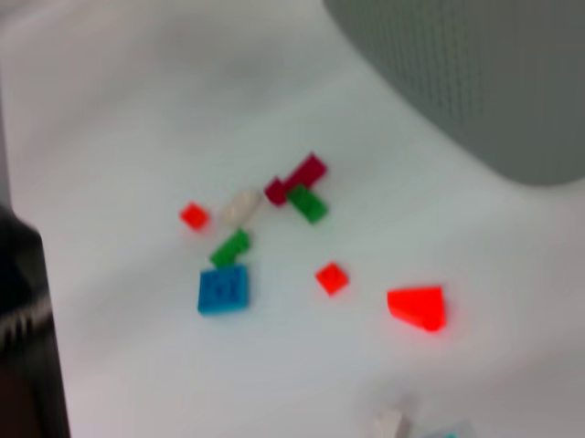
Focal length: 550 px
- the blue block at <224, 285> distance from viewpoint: 38.0 cm
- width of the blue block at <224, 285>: 3.4 cm
